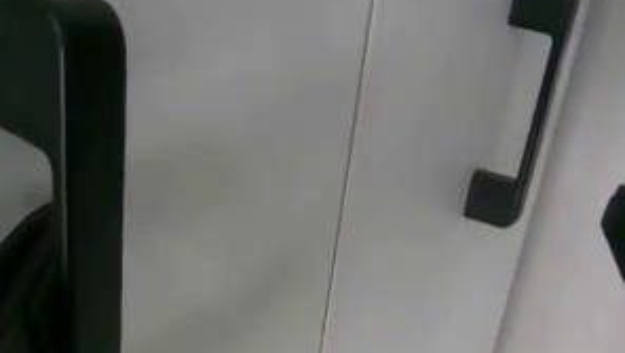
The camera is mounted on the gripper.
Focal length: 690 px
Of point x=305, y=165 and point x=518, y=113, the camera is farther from point x=518, y=113.
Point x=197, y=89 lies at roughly 146 mm from the camera.
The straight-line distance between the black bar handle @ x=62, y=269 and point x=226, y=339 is 88 mm.
